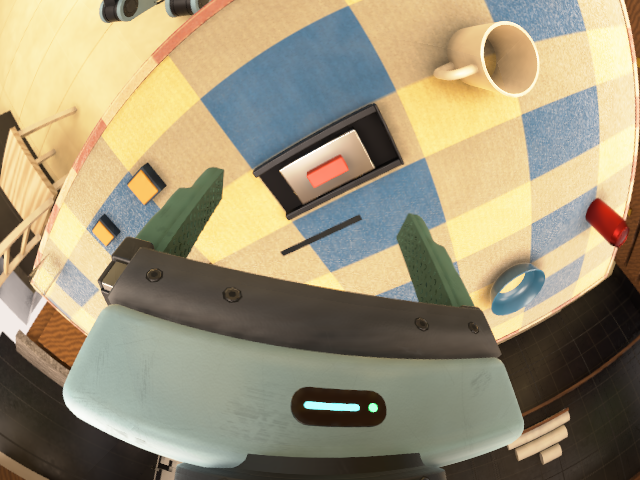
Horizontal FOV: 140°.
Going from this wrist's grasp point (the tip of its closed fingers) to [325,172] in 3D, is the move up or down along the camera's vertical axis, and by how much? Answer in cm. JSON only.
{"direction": "up", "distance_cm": 6.2}

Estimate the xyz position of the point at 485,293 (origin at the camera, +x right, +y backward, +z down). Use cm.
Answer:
(38.0, -51.1, 12.3)

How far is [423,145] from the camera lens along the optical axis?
32.2 centimetres

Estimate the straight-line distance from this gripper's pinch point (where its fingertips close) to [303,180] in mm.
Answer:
193

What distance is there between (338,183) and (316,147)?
5.6 cm

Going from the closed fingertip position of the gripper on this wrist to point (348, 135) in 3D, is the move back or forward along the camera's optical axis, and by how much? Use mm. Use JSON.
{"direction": "forward", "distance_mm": 147}

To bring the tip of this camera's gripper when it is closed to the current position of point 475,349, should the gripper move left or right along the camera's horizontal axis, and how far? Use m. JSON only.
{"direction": "right", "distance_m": 0.047}

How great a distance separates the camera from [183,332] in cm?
4.6

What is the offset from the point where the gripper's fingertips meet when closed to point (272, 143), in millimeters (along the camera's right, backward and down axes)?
(-60, -172, -105)

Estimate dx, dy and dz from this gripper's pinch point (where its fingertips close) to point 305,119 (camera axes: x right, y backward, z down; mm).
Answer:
(-16, -154, -130)

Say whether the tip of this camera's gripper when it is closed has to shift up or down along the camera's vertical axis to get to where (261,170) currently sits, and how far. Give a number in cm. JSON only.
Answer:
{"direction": "up", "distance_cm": 7.1}

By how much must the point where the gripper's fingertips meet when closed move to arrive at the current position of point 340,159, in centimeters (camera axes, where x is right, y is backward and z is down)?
(2.7, -15.1, -7.5)

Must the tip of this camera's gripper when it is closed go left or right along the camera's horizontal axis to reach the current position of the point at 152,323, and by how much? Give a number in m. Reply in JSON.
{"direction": "left", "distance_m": 0.033}

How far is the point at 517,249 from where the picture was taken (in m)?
0.43

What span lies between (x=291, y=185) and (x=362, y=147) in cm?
10.5

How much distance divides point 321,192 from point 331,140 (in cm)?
7.3

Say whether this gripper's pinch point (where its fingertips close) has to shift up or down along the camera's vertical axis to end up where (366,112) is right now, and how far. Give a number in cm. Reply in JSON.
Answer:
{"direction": "up", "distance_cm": 13.2}

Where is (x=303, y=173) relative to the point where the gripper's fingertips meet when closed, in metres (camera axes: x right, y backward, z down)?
(-0.019, -0.178, -0.065)

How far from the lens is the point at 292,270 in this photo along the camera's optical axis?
1.507 feet

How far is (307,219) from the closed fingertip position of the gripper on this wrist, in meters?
0.24
